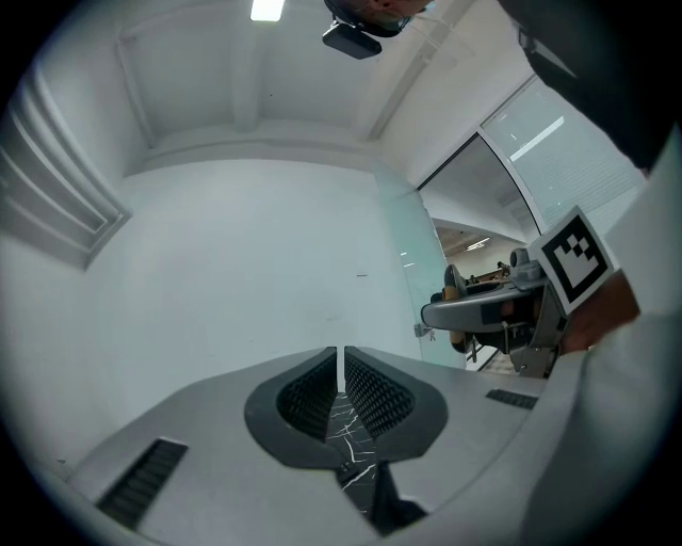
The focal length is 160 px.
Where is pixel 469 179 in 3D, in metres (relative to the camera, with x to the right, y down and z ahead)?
(2.451, -1.730, 2.336)

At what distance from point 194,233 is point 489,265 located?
8418 millimetres

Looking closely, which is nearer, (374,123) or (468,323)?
(468,323)

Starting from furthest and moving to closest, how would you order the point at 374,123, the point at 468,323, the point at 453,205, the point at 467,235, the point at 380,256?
the point at 467,235, the point at 453,205, the point at 374,123, the point at 380,256, the point at 468,323

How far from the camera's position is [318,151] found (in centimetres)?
147.3

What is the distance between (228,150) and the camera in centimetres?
113.8

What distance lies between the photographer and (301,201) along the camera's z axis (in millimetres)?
1122

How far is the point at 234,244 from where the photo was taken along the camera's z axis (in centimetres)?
89.9

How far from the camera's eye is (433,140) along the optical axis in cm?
130.0

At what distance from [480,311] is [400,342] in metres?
1.161

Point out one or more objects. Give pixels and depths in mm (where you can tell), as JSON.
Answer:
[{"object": "glass partition", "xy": [411, 256]}, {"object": "white wall", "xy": [234, 246], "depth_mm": 896}]

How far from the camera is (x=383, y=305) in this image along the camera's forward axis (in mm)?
1130

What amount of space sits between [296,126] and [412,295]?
219.6 centimetres

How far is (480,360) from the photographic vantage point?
1718mm

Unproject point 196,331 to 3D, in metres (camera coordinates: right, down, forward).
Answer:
(-0.825, 0.349, 0.707)

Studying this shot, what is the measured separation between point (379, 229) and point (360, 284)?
50.6 cm

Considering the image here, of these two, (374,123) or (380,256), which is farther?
(374,123)

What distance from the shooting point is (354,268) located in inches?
44.47
